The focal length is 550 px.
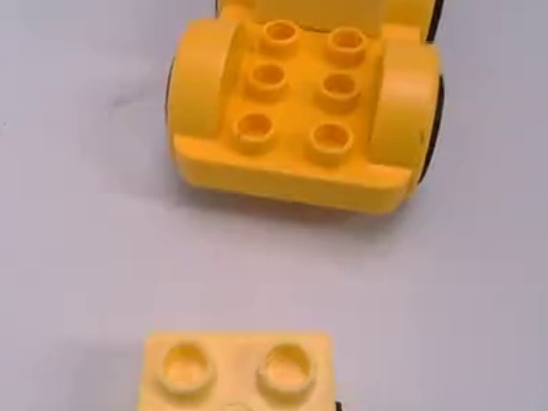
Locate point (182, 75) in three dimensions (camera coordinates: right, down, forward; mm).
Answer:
(-19, -27, 118)

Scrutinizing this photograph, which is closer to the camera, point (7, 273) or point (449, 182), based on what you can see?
point (7, 273)

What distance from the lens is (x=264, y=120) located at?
11.9 centimetres

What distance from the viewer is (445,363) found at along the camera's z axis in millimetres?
114

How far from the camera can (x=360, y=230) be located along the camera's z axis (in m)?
0.133

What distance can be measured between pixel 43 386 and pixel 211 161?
0.058m

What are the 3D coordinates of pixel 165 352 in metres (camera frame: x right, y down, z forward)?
(-0.018, 0.025, 0.090)

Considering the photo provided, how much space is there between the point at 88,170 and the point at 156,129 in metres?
0.022

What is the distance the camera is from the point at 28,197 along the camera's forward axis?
0.440ft

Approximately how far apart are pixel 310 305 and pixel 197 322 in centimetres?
2.5

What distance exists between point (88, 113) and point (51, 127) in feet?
0.035

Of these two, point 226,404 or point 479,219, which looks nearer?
point 226,404

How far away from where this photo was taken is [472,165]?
147 mm

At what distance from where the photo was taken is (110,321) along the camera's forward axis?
0.115m

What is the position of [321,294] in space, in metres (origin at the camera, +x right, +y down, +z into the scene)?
(0.010, 0.020, 0.122)

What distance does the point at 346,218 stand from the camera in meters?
0.135

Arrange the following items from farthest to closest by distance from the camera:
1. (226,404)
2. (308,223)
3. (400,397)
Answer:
(308,223) > (400,397) > (226,404)

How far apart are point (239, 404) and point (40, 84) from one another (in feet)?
0.384

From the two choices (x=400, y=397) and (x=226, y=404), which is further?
(x=400, y=397)

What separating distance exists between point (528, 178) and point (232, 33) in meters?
0.083

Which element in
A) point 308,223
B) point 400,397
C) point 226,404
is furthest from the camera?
point 308,223

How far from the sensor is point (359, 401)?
0.108m

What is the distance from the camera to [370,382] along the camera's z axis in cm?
11.1
